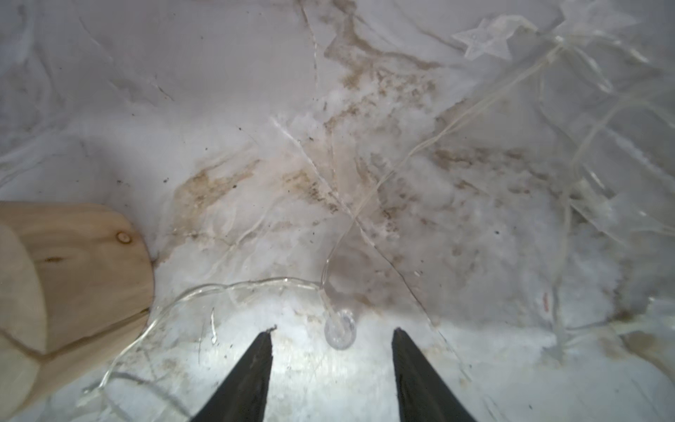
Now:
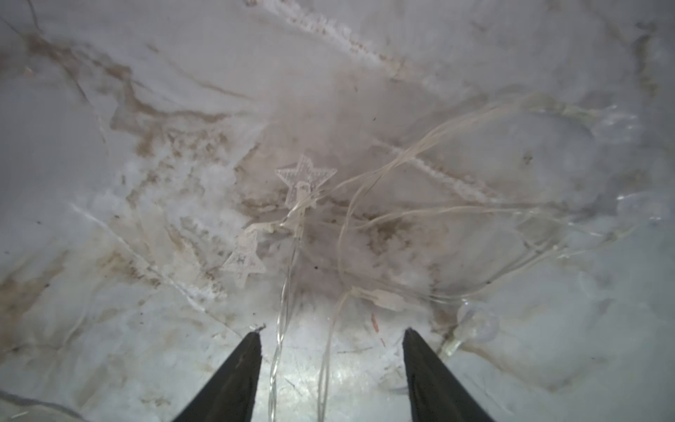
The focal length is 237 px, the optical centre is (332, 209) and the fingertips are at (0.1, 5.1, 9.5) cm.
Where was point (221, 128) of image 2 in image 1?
[432, 76]
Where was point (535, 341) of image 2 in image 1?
out of view
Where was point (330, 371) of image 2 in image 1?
[485, 337]
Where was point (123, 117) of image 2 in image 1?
[338, 48]
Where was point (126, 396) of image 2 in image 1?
[281, 304]
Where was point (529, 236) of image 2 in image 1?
out of view
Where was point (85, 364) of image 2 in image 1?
[252, 265]
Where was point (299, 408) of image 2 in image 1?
[445, 362]
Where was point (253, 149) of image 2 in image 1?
[459, 103]
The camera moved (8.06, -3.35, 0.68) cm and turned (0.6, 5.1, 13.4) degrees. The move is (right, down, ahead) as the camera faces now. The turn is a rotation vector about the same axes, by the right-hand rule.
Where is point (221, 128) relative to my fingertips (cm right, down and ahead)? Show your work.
Same point in image 1: (432, 76)
Lens distortion: small
With the camera's turn undone = (432, 76) rotated by (-0.6, -5.1, -13.4) degrees = (376, 66)
Disparity in x = 376 − 221 = 155 px
Pixels from centre = 376 − 332 = 44 px
Depth = (focal length × move right − pixels from centre × move ahead) / disparity = (237 × 8.06 − 44 × 0.68) / 155 = (1910.22 − 29.92) / 155 = 1880.3 / 155 = 12.1 cm
Right of the camera ≈ -5.7 cm
Down from the camera ≈ -3.9 cm
From the fingertips = (right, down, depth) − fingertips = (-5.7, -3.9, 12.1) − (0.1, 5.1, 9.5) = (-5.8, -9.0, 2.6) cm
Between the fingers? no
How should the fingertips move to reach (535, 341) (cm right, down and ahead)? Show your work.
Same point in image 1: out of view, so can't triangulate
Depth by eye ≈ 11.6 cm
Right of the camera ≈ 10.0 cm
Down from the camera ≈ 6.1 cm
From the fingertips = (right, down, depth) − fingertips = (10.0, 6.1, 11.6) − (0.1, 5.1, 9.5) = (9.9, 1.0, 2.1) cm
Between the fingers? no
